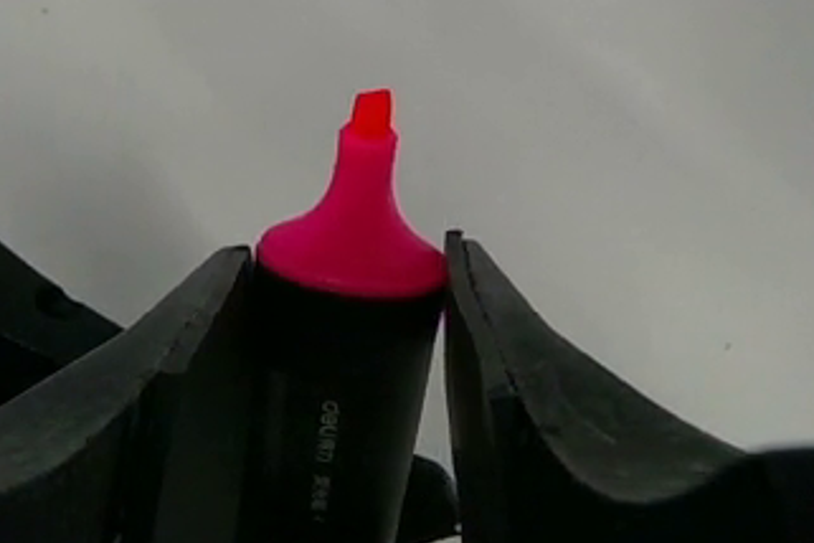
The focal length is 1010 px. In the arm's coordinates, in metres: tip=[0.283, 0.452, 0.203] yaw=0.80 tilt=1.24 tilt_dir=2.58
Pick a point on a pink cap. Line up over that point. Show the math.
Pink cap: at (356, 244)
Spot straight below the gripper: (350, 266)
Offset right in the image ~ 0.008 m
Offset up in the image ~ 0.001 m
Image right, in the arm's axes = (cos(yaw), sin(yaw)) = (cos(0.80), sin(0.80)) = (0.697, 0.717)
Image up, in the arm's axes = (-sin(yaw), cos(yaw)) = (-0.717, 0.697)
Move = offset right * image right + offset up * image up = 0.008 * (0.697, 0.717) + 0.001 * (-0.717, 0.697) = (0.005, 0.006) m
New position = tip + move = (0.283, 0.452) + (0.005, 0.006) = (0.288, 0.458) m
Distance to move = sqrt(0.005**2 + 0.006**2) = 0.008 m
Lined up already (within 0.02 m)? 0.008 < 0.02, so yes
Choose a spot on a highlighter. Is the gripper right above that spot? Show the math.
Highlighter: at (343, 305)
Spot straight below the gripper: (350, 266)
Offset right in the image ~ 0.006 m
Offset up in the image ~ -0.007 m
Image right, in the arm's axes = (cos(yaw), sin(yaw)) = (cos(0.80), sin(0.80)) = (0.697, 0.717)
Image up, in the arm's axes = (-sin(yaw), cos(yaw)) = (-0.717, 0.697)
Move = offset right * image right + offset up * image up = 0.006 * (0.697, 0.717) + (-0.007) * (-0.717, 0.697) = (0.009, -0.001) m
New position = tip + move = (0.283, 0.452) + (0.009, -0.001) = (0.292, 0.451) m
Distance to move = sqrt(0.009**2 + (-0.001)**2) = 0.009 m
Lined up (within 0.02 m)? 0.009 < 0.02, so yes
